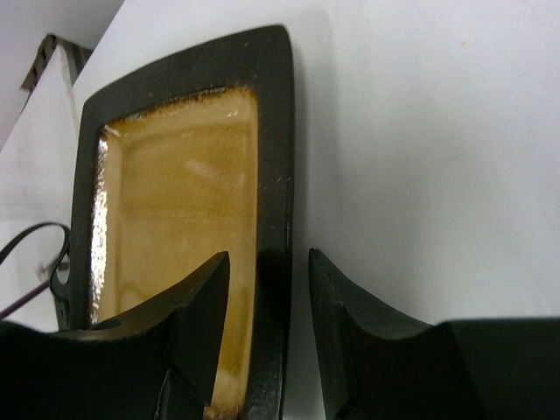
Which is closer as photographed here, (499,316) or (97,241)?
(499,316)

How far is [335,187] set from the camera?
0.144 meters

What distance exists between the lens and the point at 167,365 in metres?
0.066

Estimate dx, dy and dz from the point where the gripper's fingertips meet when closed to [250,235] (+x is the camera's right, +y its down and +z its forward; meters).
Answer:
(-0.009, -0.009, 0.009)

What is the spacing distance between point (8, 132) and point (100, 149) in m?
0.337

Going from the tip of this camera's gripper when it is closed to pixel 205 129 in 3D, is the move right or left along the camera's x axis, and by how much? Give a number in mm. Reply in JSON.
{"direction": "left", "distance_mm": 34}

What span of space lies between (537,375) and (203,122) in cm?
17.1

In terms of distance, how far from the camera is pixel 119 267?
0.225m

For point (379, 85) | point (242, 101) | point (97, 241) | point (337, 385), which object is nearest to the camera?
point (337, 385)

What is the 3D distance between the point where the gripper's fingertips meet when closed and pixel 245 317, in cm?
3.0

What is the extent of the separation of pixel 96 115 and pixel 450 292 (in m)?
0.230

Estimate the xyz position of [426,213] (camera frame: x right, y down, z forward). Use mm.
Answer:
(51, 1, 121)

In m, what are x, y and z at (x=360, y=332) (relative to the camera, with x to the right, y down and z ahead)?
(0.014, 0.021, 0.061)

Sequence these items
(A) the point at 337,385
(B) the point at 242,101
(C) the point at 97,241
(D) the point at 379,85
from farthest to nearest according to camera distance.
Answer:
(C) the point at 97,241 → (B) the point at 242,101 → (D) the point at 379,85 → (A) the point at 337,385

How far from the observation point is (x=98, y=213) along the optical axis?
231mm

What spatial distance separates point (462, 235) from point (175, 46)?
202mm

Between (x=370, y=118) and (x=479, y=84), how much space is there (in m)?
0.038

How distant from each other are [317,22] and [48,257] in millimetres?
333

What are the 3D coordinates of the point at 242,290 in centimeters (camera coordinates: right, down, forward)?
(-1.8, 3.6, 15.9)

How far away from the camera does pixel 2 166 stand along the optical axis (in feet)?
1.491

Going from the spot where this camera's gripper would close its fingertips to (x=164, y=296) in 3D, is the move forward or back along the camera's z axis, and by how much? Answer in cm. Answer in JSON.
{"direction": "back", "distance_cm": 5.5}

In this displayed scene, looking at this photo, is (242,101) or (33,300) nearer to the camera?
(242,101)

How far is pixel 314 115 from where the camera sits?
15.2 cm

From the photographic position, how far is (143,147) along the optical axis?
0.209m

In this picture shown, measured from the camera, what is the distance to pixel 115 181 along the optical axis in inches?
8.95

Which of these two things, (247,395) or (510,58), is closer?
(510,58)

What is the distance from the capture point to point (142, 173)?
20.9 cm
